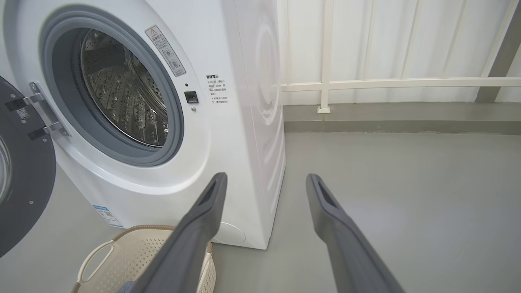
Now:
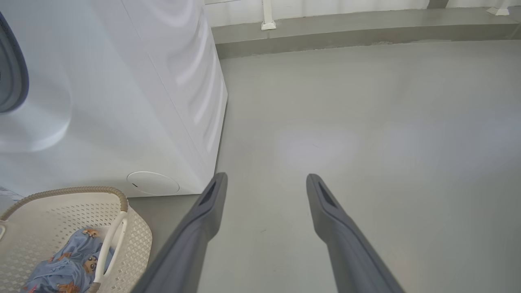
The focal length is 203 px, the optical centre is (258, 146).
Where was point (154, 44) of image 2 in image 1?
[259, 137]
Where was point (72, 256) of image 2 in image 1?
hidden
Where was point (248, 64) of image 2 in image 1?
[303, 139]
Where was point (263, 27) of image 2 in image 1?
[319, 110]
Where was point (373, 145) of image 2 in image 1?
[422, 230]
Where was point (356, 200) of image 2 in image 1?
[405, 283]
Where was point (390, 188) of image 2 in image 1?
[440, 276]
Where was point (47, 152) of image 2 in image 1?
[162, 195]
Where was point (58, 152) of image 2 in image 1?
[170, 196]
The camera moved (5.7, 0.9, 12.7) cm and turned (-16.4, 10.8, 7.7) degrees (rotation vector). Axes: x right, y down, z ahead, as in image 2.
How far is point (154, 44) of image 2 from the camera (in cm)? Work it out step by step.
Same point in image 1: (259, 137)
Lens distortion: small
With the camera's turn undone = (259, 137) rotated by (16.4, -10.8, -7.7) degrees = (214, 78)
Parallax in x = 214 - 154 = 60 px
Pixels from centre = 214 - 258 = -44 px
Depth = (focal length × move right - pixels from centre × move ahead) / parallax = (203 × 5.7 - (-44) × 12.7) / 60 = (1157.1 - (-558.8)) / 60 = 1715.9 / 60 = 28.6 cm
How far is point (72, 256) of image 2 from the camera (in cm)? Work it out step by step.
Same point in image 1: hidden, so can't triangulate
Depth by eye ≈ 37.7 cm
